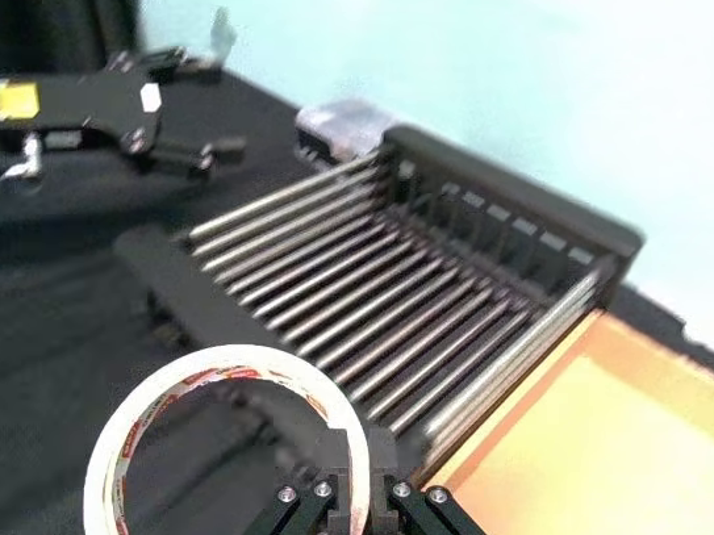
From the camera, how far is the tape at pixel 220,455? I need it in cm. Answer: 29.1 cm
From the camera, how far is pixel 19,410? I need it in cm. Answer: 30.3 cm
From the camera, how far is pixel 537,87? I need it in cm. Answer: 44.4 cm
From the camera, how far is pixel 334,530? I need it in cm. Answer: 14.3 cm
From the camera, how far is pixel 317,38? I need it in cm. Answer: 63.0 cm
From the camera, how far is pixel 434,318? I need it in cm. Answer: 38.7 cm
